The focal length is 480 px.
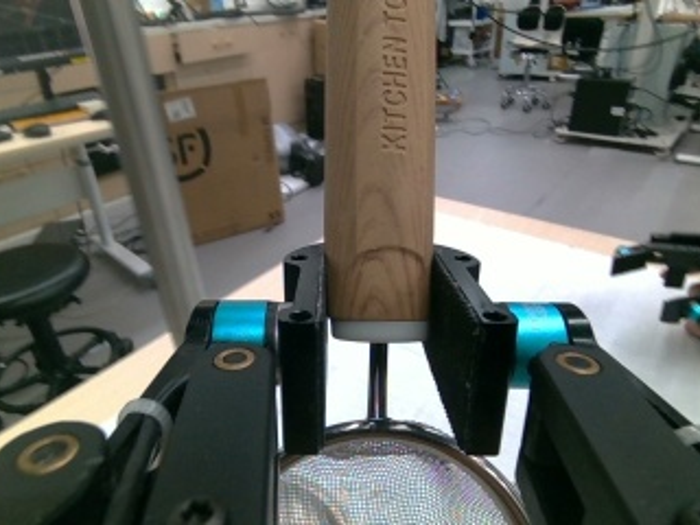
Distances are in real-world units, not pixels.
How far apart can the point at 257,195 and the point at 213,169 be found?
9.63 inches

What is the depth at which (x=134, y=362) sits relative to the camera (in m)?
0.528

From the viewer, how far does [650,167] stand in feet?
9.236

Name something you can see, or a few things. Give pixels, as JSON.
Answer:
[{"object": "wooden-handled mesh strainer", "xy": [381, 141]}]

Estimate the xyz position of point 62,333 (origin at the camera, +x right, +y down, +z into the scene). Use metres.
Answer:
(-0.864, 0.213, 1.377)

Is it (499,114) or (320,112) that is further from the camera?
(499,114)

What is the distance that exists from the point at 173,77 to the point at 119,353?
1829 millimetres

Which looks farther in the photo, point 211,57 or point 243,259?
point 211,57

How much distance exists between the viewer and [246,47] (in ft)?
9.666

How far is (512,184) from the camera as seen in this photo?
264.0 cm

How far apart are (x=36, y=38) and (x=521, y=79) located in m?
4.518

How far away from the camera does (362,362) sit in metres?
0.504

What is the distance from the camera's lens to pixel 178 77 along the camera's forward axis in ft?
8.669

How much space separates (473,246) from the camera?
2.354ft

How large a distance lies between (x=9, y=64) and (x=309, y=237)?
1.275m

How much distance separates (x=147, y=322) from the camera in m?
1.607

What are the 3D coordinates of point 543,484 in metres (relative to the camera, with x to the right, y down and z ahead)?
(0.027, 0.031, 0.068)

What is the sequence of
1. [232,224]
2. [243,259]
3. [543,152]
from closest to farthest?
[243,259] → [232,224] → [543,152]
